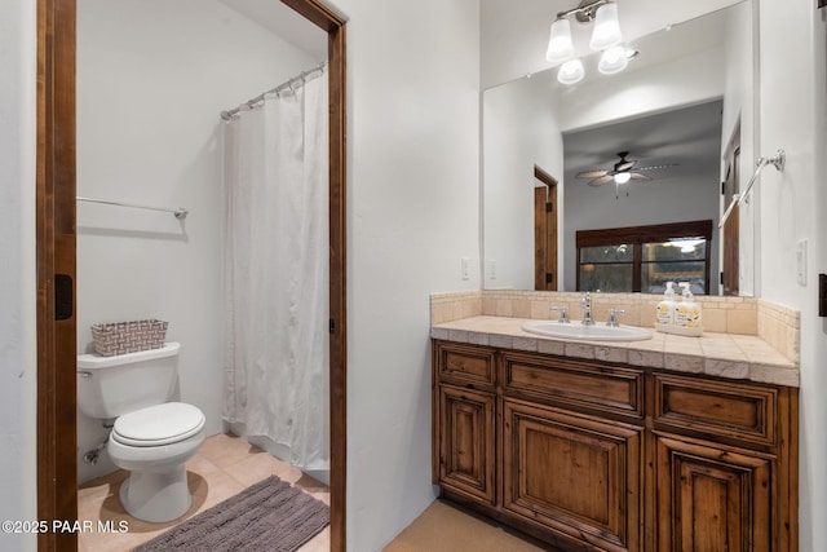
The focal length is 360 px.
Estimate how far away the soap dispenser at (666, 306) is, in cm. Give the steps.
Edges: (668, 281), (664, 325)
True size ≈ 18.3 cm
Apparent size = √((668 − 664)² + (325 − 281)²) = 44 px
Distance from the camera = focal length × true size ÷ apparent size = 360 × 18.3 ÷ 44 = 149.7 cm
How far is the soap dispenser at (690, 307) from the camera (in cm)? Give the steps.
Edges: (688, 283), (688, 335)
True size ≈ 20.8 cm
Apparent size = 335 − 283 = 52 px
Distance from the camera = focal length × true size ÷ apparent size = 360 × 20.8 ÷ 52 = 144.0 cm
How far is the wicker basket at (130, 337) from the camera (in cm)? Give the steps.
Edges: (91, 341), (166, 334)
True size ≈ 38.4 cm
Apparent size = √((166 − 91)² + (341 − 334)²) = 75 px
Distance from the camera = focal length × true size ÷ apparent size = 360 × 38.4 ÷ 75 = 184.3 cm
